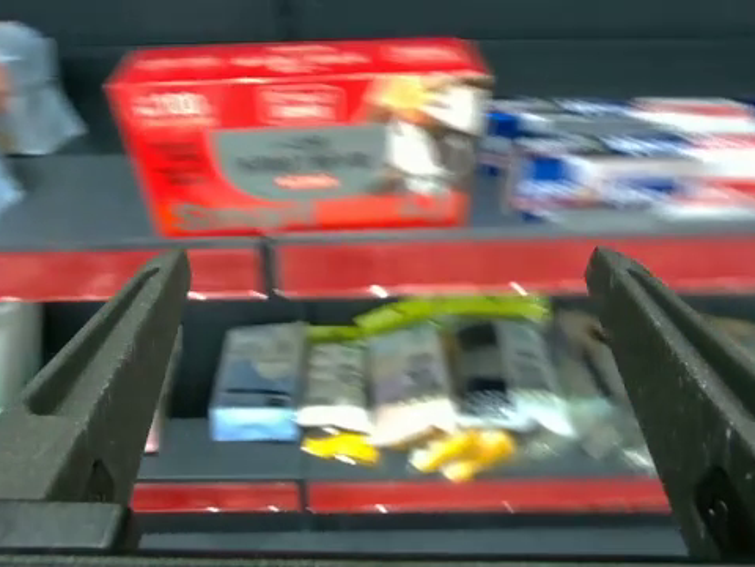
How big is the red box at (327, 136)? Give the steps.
Physical size: about 23.4 cm
Edges: (125, 143), (480, 131)
Size in the image = sqrt((480 - 125)^2 + (143 - 131)^2) = 355 px
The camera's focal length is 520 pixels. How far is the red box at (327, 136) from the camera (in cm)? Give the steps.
Depth = focal length * physical size / size in the image = 520 * 23.4 / 355 = 34.3 cm
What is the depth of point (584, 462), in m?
0.66
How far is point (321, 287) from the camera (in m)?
0.40
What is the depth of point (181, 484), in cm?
69.1
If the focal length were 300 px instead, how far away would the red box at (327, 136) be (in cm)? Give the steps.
Depth = focal length * physical size / size in the image = 300 * 23.4 / 355 = 19.8 cm
